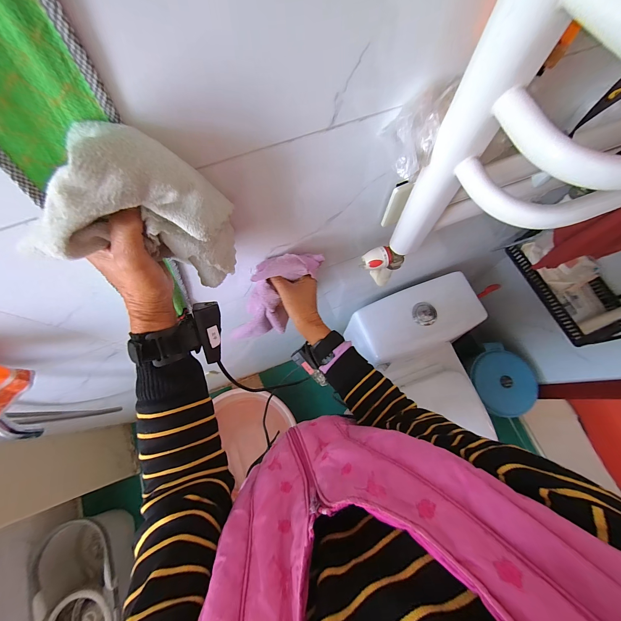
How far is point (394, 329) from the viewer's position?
96.4cm

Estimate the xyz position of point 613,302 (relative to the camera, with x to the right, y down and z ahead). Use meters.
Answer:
(0.847, -0.023, 0.760)

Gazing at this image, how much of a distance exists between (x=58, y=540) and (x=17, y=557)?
0.11 m

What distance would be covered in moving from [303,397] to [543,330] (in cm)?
93.1

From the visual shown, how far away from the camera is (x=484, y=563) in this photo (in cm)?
14.5

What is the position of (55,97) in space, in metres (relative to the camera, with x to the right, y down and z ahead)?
(-0.157, -0.131, 0.168)

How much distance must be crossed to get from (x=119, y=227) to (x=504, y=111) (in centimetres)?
30.9

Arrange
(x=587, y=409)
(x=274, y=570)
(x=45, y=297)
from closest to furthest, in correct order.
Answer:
(x=274, y=570)
(x=45, y=297)
(x=587, y=409)

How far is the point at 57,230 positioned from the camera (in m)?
0.17

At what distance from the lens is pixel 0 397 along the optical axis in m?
0.37

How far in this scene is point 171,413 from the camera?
286 millimetres

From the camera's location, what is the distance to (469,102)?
22.3 centimetres

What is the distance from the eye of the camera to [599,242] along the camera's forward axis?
1.531 feet

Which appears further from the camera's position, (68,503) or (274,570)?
(68,503)

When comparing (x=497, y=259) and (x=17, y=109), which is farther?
(x=497, y=259)

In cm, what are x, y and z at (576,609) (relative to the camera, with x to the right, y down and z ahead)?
(12.5, 14.1, 12.8)

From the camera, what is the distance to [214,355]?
324 millimetres

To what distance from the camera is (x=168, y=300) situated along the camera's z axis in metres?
0.28

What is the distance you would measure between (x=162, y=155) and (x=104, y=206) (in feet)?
0.17

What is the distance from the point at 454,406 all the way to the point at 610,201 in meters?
0.84

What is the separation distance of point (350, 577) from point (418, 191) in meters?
0.36

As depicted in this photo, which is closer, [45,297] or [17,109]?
[17,109]

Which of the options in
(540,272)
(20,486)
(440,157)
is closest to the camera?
(440,157)
